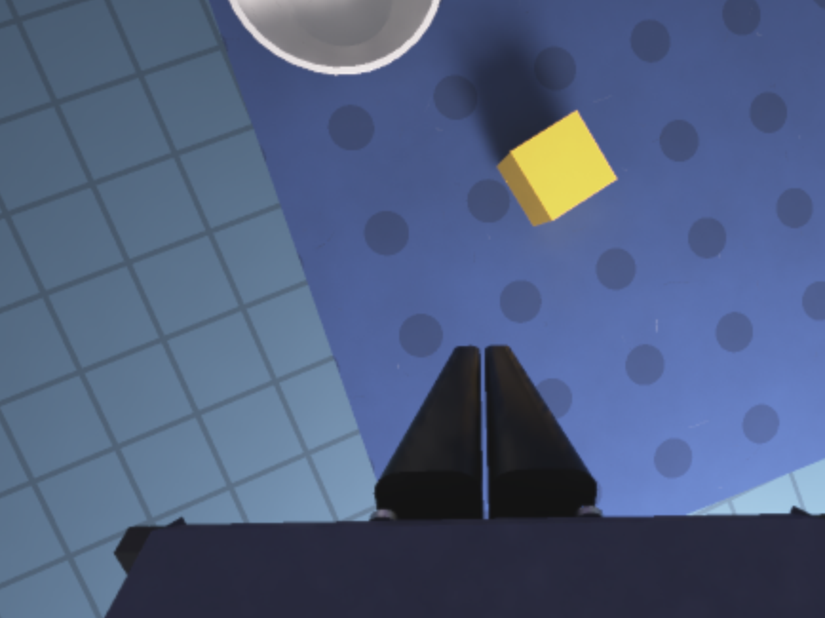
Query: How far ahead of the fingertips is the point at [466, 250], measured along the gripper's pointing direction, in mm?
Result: 146 mm.
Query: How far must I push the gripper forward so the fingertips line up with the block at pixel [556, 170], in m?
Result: Approximately 0.136 m.
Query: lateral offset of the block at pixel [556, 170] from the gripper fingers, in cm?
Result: 3.7 cm right, approximately.
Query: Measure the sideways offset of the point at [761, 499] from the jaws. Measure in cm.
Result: That's 16.7 cm right.
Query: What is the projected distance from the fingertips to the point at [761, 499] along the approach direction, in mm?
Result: I'd say 93 mm.
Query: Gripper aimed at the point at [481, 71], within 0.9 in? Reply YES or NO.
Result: NO.
